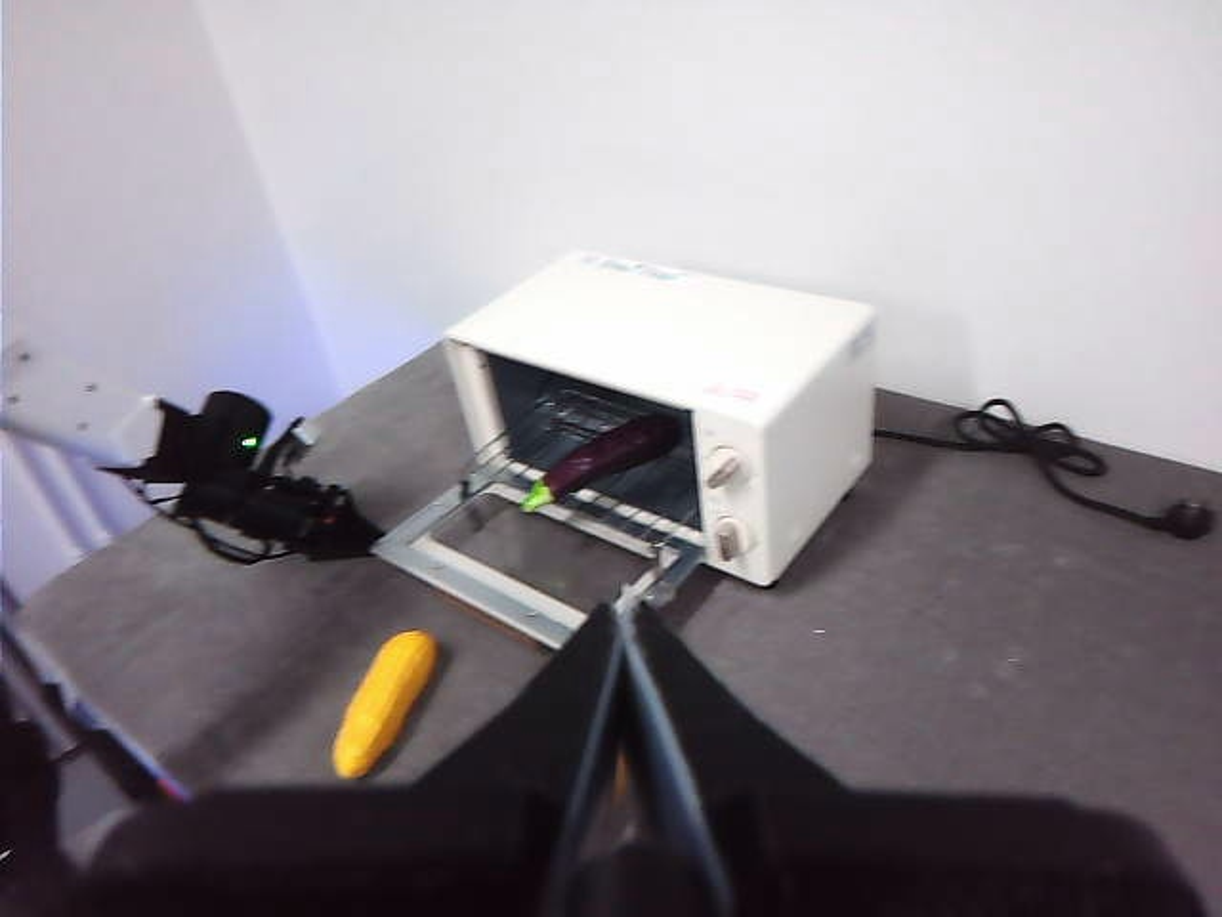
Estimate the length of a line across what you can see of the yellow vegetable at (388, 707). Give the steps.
Actual size ≈ 5.1 cm
Edges: (355, 688), (410, 720)
Apparent size = √((410 − 355)² + (720 − 688)²) = 64 px
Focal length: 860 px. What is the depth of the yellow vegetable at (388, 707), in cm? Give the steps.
Distance from the camera = focal length × actual size ÷ apparent size = 860 × 5.1 ÷ 64 = 68.5 cm
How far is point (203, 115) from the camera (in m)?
1.46
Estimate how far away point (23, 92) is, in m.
1.28
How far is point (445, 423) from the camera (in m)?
1.07
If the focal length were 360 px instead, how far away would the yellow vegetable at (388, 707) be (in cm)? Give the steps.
Distance from the camera = focal length × actual size ÷ apparent size = 360 × 5.1 ÷ 64 = 28.7 cm
